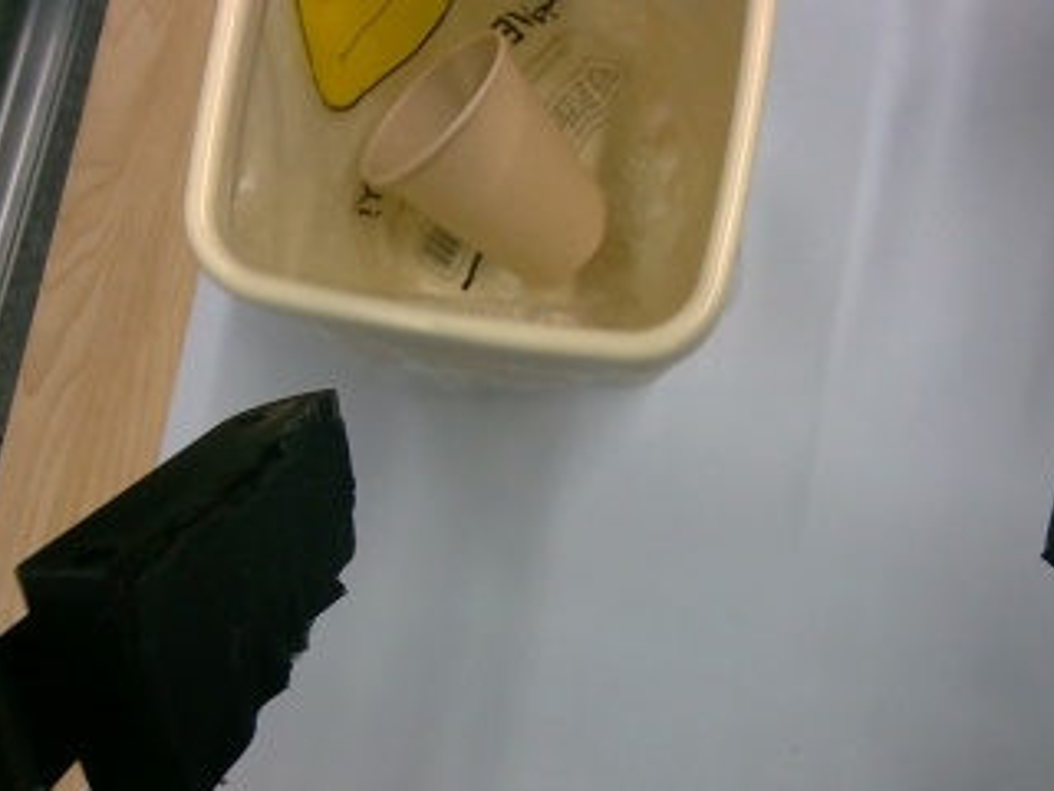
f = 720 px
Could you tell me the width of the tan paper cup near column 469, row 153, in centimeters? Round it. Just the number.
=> 6
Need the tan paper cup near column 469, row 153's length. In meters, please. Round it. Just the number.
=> 0.09
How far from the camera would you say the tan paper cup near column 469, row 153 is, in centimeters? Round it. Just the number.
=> 25
